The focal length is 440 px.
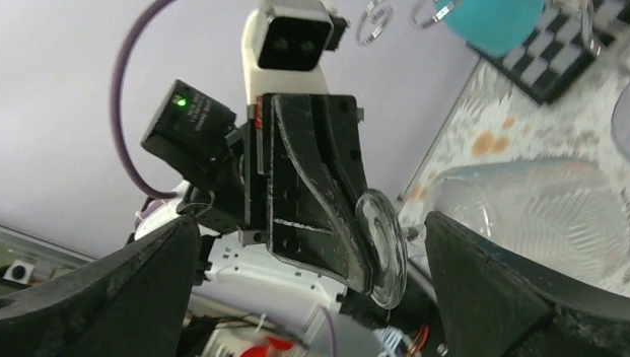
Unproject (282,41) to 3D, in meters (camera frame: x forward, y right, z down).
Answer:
(0.264, -0.020, -0.083)

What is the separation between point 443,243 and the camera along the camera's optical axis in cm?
12.8

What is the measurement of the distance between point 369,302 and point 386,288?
0.402m

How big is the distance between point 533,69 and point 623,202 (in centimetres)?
25.6

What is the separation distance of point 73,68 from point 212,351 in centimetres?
93.7

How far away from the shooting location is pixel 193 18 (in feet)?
2.526

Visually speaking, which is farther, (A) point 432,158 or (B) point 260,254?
(A) point 432,158

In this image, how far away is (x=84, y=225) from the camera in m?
0.824

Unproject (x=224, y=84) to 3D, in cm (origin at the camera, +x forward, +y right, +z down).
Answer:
(81.3, -16.8, -17.5)

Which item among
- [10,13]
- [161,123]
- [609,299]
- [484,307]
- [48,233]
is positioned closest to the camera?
[609,299]

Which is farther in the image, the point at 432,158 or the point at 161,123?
the point at 432,158

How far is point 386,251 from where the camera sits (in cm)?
20.7

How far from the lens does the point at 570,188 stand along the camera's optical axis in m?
0.531

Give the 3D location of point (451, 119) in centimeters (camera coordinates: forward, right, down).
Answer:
(83.4, 26.1, -11.3)

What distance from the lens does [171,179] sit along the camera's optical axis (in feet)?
2.717

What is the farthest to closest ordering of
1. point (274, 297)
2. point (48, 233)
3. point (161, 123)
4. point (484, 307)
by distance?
point (274, 297)
point (48, 233)
point (161, 123)
point (484, 307)

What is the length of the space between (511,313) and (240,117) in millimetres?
785

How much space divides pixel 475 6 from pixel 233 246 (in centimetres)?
42.3

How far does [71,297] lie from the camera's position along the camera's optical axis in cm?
7.8

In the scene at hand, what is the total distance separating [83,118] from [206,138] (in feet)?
1.836

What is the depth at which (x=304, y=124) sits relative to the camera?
10.19 inches

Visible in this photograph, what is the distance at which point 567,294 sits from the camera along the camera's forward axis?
78 mm

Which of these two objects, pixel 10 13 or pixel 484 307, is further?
pixel 10 13
